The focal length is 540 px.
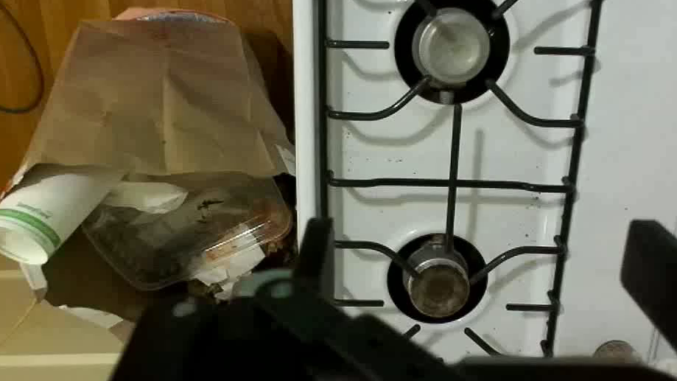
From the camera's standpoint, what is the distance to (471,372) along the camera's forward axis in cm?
9.2

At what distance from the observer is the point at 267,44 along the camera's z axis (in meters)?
1.296

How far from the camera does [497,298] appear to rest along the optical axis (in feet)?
1.747

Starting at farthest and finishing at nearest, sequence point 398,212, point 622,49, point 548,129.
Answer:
point 398,212, point 548,129, point 622,49

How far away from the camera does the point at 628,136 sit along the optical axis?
45.7 centimetres

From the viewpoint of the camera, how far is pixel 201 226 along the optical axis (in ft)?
2.485

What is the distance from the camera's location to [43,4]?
1.327 meters

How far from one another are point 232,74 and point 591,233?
0.554 m

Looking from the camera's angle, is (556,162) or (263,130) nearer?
(556,162)

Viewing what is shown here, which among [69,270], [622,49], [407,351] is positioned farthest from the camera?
[69,270]

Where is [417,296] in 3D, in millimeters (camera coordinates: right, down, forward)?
(77, 103, 522)

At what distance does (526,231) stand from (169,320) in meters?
0.456

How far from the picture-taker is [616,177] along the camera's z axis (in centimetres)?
47.0

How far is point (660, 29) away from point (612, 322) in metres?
0.276

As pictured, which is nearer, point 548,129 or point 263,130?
point 548,129

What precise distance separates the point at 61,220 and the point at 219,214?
0.196 metres

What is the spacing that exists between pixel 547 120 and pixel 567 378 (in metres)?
0.413

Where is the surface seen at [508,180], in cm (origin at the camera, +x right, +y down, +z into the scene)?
(15.9, -0.9, 49.5)

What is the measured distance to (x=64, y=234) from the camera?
0.620 m

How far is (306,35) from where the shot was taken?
434mm

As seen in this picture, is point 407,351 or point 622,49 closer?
point 407,351

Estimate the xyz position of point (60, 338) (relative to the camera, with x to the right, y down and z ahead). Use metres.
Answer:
(-0.513, 0.274, 1.043)

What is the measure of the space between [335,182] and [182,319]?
0.400m
